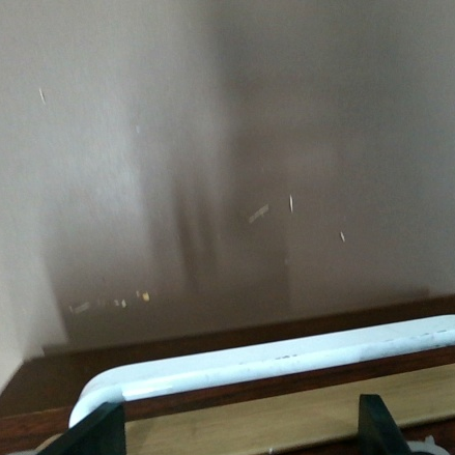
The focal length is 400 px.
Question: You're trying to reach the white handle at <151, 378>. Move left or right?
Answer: Left, judging by the image.

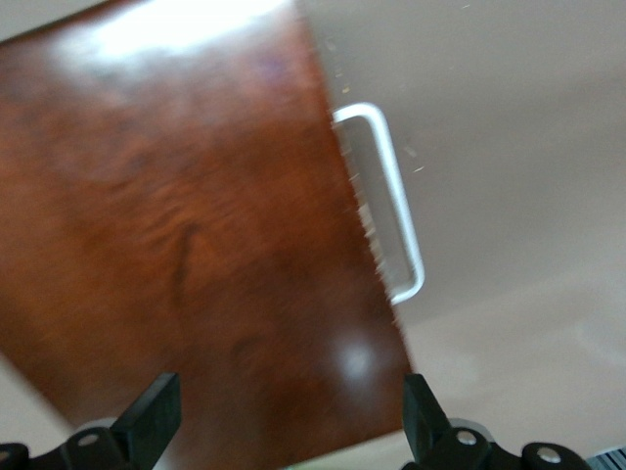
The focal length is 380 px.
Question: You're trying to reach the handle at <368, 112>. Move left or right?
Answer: Right, judging by the image.

